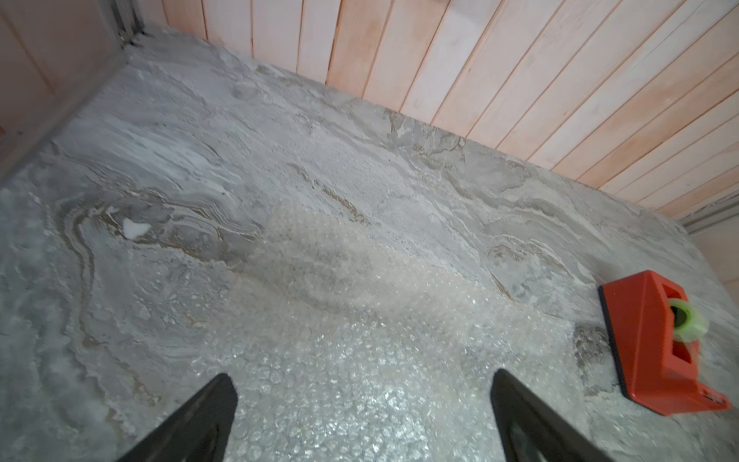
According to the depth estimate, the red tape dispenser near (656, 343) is 30.4cm from the camera.
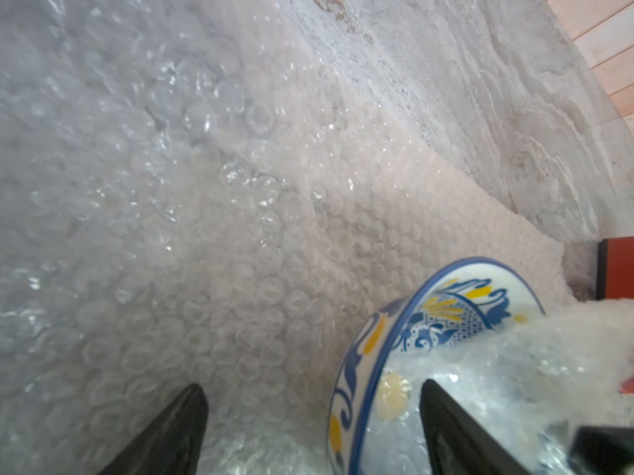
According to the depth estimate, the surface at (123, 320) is 8.8cm from the camera.
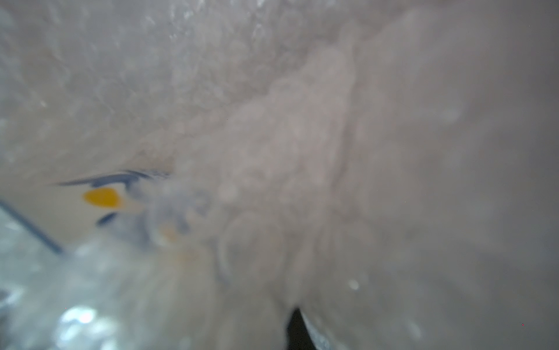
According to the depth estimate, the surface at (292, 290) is 7.5cm from the camera.
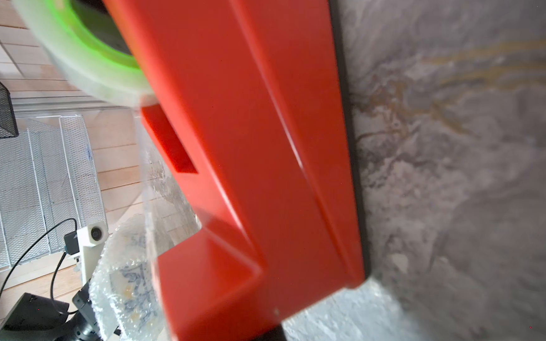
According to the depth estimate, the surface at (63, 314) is 28.3cm from the camera.
